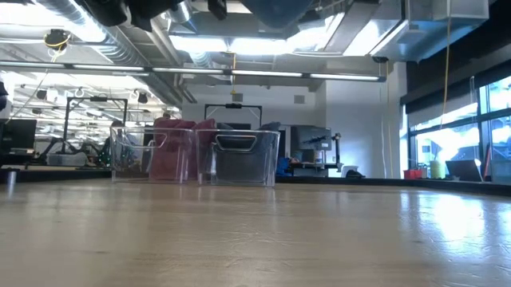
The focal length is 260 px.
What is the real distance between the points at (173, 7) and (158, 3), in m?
0.03
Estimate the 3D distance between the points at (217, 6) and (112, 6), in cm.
16.8
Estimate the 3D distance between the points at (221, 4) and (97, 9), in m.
0.21
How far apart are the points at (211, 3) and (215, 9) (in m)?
0.02
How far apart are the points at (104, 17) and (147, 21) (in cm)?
6.7
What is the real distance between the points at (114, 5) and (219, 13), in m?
0.17
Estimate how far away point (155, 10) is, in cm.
45.0
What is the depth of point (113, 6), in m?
0.42
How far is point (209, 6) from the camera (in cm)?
46.1
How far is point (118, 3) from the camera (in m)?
0.43
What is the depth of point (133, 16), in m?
0.45
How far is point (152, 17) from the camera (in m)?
0.47
